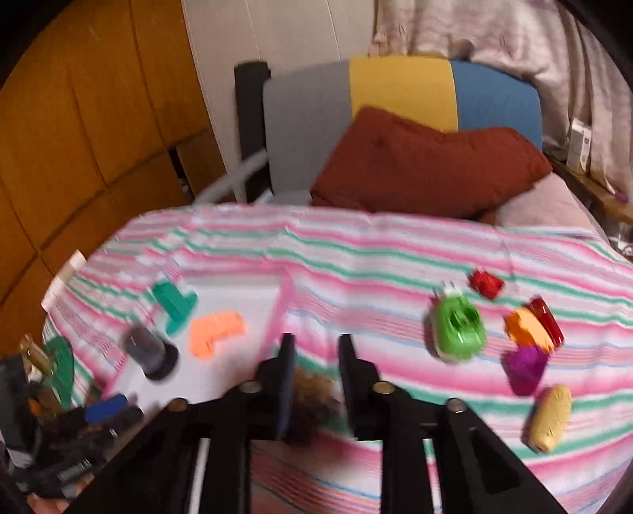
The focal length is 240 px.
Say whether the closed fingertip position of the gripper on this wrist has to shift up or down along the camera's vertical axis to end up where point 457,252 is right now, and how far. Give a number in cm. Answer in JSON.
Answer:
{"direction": "up", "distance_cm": 7.1}

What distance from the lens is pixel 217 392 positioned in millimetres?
207

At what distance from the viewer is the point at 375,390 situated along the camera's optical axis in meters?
0.077

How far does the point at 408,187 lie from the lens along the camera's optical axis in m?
0.421

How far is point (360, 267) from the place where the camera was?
0.311 meters

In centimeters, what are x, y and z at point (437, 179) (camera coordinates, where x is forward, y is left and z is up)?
(39.4, -23.2, 18.4)

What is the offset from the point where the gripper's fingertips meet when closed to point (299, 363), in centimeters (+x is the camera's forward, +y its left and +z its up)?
(9.7, 1.6, -4.8)

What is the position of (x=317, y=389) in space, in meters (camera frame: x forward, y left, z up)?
(0.199, -0.002, -0.100)

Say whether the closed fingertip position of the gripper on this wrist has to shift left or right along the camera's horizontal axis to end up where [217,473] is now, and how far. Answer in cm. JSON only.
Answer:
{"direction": "left", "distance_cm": 2.5}

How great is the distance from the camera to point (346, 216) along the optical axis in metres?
0.402

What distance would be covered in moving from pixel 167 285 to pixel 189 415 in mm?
245

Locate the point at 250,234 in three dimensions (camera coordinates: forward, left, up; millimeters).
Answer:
(413, 114, 74)

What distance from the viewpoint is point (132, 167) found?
0.755m

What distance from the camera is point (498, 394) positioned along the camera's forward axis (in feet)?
0.523

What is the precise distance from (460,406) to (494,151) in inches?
20.72

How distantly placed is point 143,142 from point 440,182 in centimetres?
116.4

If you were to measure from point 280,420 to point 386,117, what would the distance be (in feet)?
1.830

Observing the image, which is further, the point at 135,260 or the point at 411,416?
the point at 135,260

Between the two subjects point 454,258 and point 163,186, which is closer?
point 454,258

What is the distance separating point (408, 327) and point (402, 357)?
36mm

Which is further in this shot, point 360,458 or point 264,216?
point 264,216

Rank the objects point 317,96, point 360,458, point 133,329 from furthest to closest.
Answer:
point 317,96
point 133,329
point 360,458

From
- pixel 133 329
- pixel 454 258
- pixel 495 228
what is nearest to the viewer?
pixel 133 329

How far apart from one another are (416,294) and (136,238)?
708 mm

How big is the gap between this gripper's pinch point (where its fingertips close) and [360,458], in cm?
11.3

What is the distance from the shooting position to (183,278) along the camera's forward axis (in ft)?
1.090

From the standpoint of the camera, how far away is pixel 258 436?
66 mm
